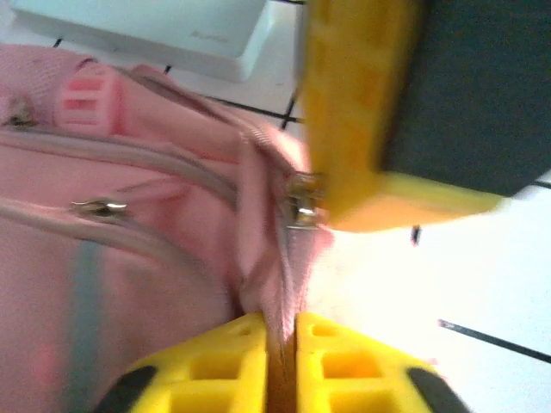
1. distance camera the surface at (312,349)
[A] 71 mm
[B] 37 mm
[A] 71 mm
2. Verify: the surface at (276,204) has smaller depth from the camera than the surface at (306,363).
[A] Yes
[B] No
[B] No
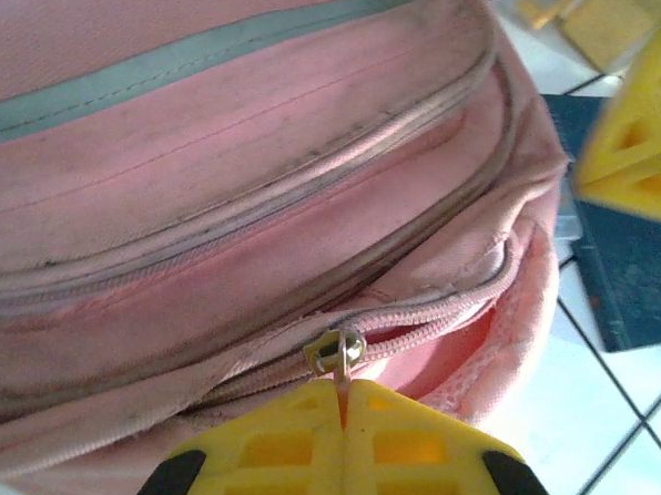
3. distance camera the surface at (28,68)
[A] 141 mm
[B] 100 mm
[A] 141 mm
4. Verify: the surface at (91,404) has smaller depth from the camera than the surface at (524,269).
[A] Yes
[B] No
[A] Yes
